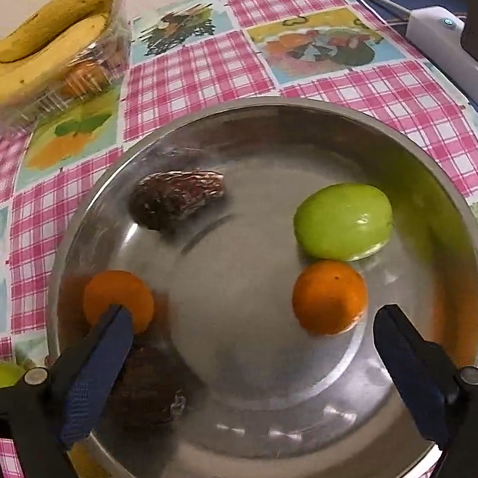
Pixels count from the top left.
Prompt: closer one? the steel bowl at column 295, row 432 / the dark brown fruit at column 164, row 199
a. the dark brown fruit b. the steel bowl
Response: b

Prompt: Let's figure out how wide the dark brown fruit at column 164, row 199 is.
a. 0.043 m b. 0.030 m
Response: b

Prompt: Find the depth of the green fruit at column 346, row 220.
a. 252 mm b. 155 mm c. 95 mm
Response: b

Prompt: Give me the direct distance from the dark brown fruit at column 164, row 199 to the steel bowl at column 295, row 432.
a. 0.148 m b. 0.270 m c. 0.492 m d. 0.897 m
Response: a

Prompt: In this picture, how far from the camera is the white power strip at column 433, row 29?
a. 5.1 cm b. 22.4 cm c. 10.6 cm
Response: b

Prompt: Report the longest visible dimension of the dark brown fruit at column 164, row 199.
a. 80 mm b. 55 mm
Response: b

